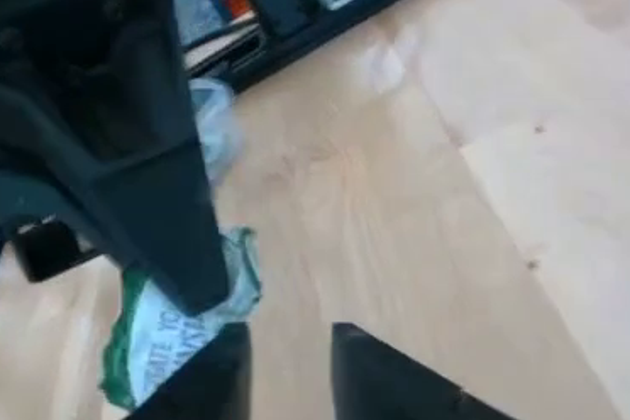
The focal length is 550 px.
On which side, left or right, of the fingers is the sachet at (x=173, y=331)?
Answer: Left.
Camera distance of the sachet at (x=173, y=331)?
Answer: About 4.7 inches.
